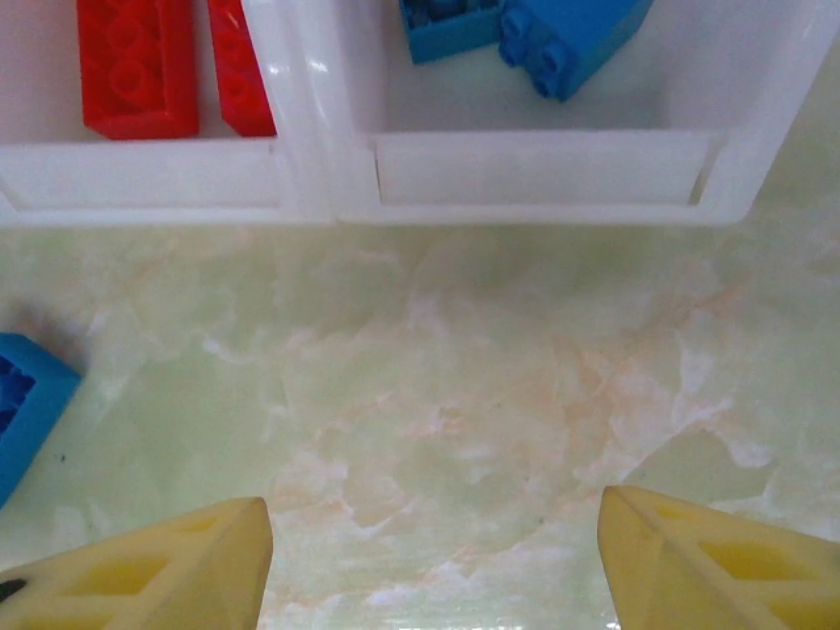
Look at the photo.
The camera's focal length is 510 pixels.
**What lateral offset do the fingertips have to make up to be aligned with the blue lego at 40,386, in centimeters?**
left 13.5 centimeters

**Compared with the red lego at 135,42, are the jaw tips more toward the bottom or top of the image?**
bottom

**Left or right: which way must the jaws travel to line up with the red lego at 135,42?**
left

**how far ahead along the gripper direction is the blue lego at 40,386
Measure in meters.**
0.079 meters

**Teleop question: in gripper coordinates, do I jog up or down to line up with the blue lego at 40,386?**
down

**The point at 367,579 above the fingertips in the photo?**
no

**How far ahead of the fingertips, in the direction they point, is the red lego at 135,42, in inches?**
5.1 inches

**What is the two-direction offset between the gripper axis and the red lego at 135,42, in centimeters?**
left 10.2 centimeters / up 8.5 centimeters

